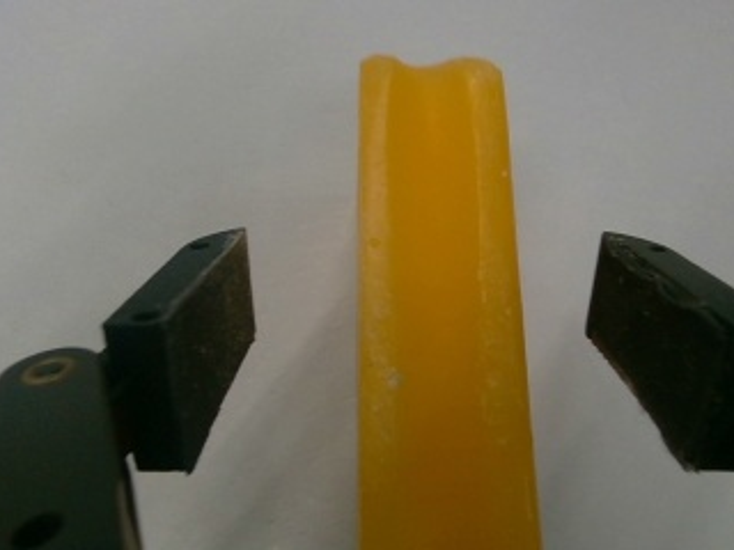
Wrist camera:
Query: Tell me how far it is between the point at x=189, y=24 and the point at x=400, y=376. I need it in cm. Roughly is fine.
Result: 16 cm
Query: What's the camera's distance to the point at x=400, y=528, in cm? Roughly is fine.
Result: 8 cm
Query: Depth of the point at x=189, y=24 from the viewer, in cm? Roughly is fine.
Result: 18 cm
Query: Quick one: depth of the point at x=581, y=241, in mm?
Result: 161 mm
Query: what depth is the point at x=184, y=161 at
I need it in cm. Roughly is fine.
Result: 17 cm
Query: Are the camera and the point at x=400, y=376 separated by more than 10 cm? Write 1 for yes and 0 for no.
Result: 0
